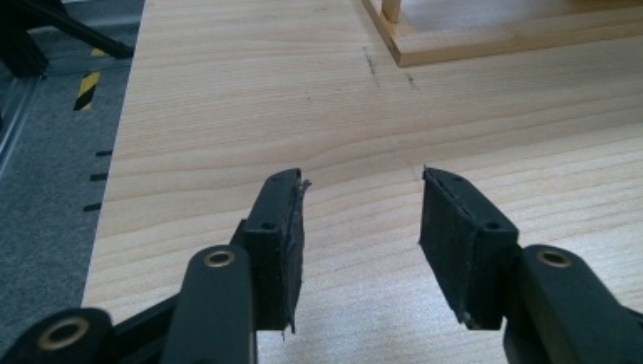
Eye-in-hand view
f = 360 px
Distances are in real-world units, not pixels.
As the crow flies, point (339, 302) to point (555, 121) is 0.157 meters.
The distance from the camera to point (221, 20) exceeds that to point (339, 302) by 0.123 meters.
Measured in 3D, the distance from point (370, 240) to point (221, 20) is 0.201 meters.
